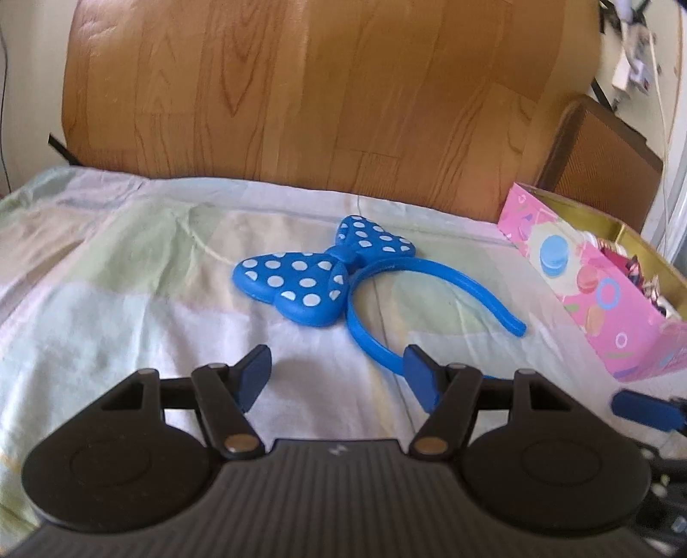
- Ranking the white-dotted bow at (326, 279) and the spot at (317, 352) by distance from the camera, which comes out farther?
- the white-dotted bow at (326, 279)
- Estimate how far from the lens the pink tin box at (601, 292) is. Measure in cm.
- 21.8 cm
- What's the straight distance from the wooden headboard at (309, 90) over to the white-dotted bow at (326, 279)? Measure in cm.
- 24.4 cm
- Measure the pink tin box at (601, 292) to the spot at (410, 211), straight line. Measure in cm.
- 24.3 cm
- What depth does the camera see the spot at (410, 211) at? Measure in cm.
- 38.5 cm
- Is the spot at (479, 108) more distant from the camera than 20 cm?
- yes
- Identify the one closer to the camera: the spot at (107, 151) or the spot at (434, 385).
- the spot at (434, 385)
